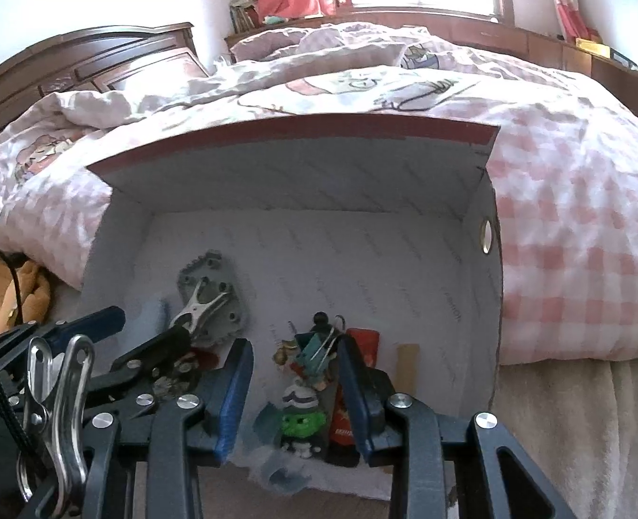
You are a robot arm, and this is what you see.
How far does the camera sit from the green figurine seen at 301,420? Tell me briefly. Answer: 14.2 cm from the camera.
Give the depth of the tan block seen at 408,368 relative to the camera. Tell me briefly. Answer: Depth: 14.8 cm.
What depth does the camera see the surface at 132,328 at? Tell me briefly. Answer: Close to 20.9 cm.
The surface at 503,449 from the tan block seen at 408,368, distance? Tell me briefly. Answer: Best guess: 9.5 cm.
Can you tell me whether the surface at 503,449 or the surface at 386,338 is closer to the camera? Tell me briefly. Answer: Going with the surface at 503,449.
Not the pixel distance, the real one: how far is the green figurine seen at 301,420 from the surface at 132,328? Tell me briefly. Answer: Roughly 16.8 cm in a straight line.
